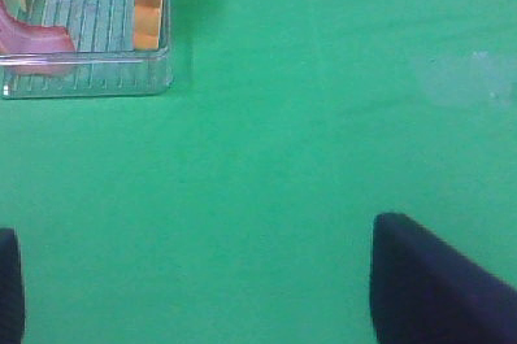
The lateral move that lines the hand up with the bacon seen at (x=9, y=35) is 123 millimetres left.
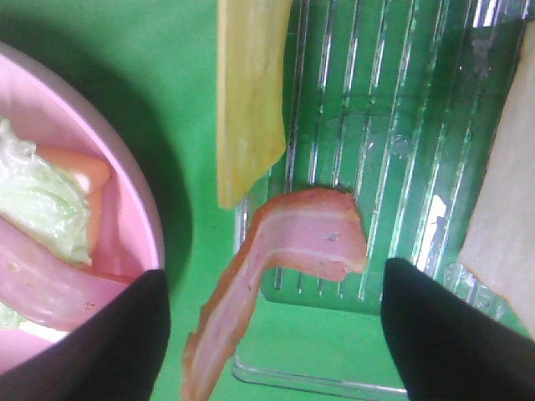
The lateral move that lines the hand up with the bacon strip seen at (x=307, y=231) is 22 millimetres right.
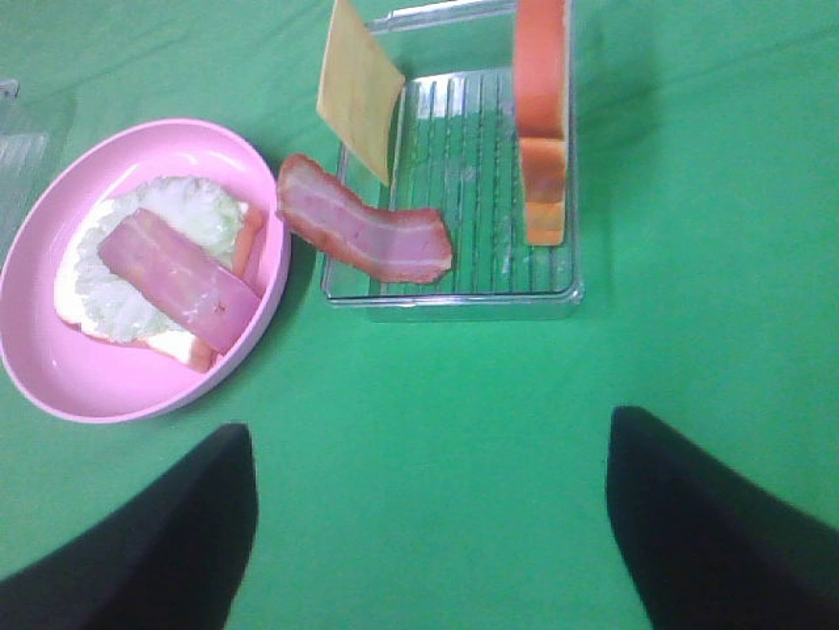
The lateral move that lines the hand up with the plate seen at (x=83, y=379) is 205 millimetres left.
